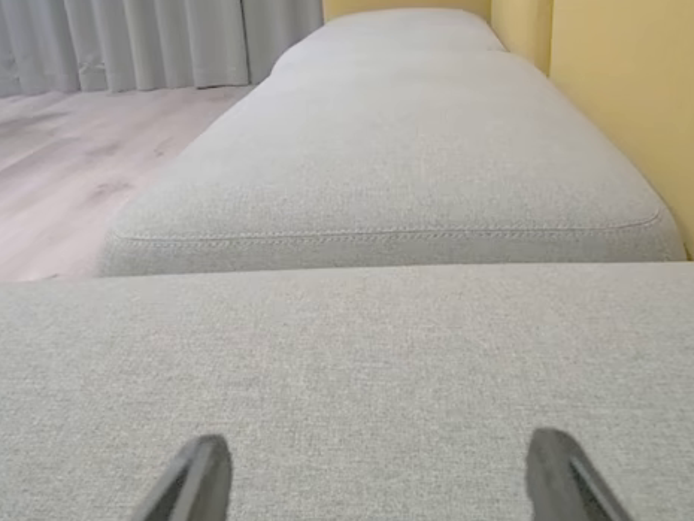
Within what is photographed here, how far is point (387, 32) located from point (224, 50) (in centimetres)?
209.1

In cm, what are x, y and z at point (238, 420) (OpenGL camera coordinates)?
(-4.4, -6.5, -29.3)

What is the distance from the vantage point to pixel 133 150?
2661mm

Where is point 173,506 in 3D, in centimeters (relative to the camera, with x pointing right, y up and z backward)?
(-2.3, -3.2, -9.2)

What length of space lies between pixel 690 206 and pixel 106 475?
2.047 feet

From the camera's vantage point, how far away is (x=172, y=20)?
3.896 metres

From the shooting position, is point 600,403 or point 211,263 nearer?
point 600,403

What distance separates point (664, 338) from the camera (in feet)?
1.146

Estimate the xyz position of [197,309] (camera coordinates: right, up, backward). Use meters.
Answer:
(-0.082, -0.028, -0.410)

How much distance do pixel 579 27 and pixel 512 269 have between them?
3.256 feet

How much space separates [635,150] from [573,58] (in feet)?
1.652

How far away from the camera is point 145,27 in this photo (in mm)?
3907

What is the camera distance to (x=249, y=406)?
30.2 centimetres

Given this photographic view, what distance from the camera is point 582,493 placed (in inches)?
3.50

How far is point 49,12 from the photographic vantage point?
390.8cm

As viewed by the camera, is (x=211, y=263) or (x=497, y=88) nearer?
(x=211, y=263)

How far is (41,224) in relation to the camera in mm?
1907

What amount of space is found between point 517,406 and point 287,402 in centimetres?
9.5

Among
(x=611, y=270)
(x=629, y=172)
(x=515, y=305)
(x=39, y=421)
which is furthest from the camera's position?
(x=629, y=172)

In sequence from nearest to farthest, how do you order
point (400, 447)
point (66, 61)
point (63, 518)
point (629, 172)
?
point (63, 518)
point (400, 447)
point (629, 172)
point (66, 61)

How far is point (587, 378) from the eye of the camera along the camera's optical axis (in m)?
0.313

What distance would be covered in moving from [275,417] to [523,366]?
0.374ft

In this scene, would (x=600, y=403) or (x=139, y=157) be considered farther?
(x=139, y=157)
